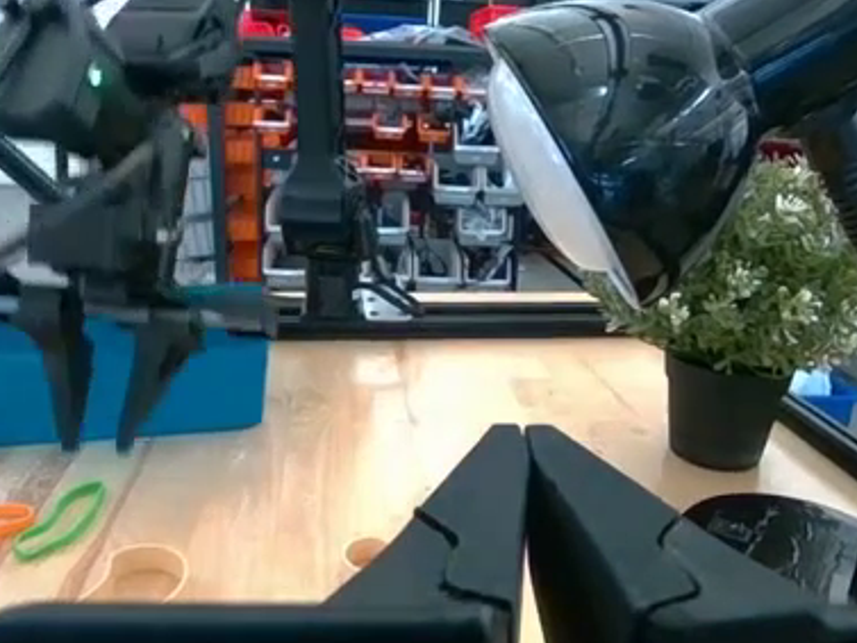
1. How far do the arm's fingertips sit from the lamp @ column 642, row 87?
195 millimetres
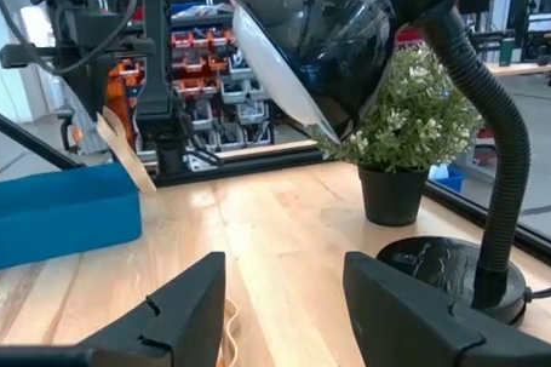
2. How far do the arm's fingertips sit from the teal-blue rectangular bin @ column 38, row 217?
446 millimetres
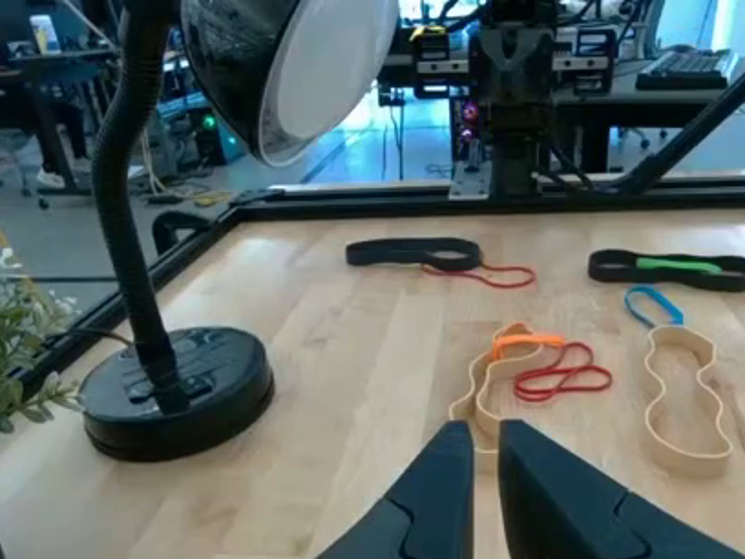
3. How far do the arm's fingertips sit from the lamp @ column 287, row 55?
210 millimetres
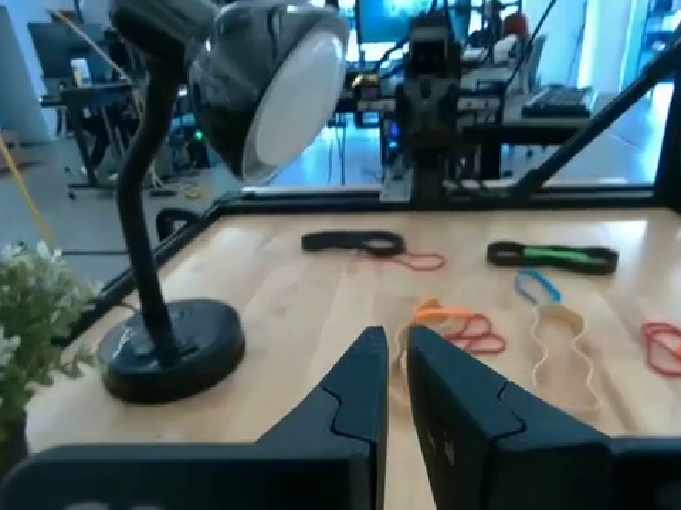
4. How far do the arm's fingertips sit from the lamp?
225 millimetres
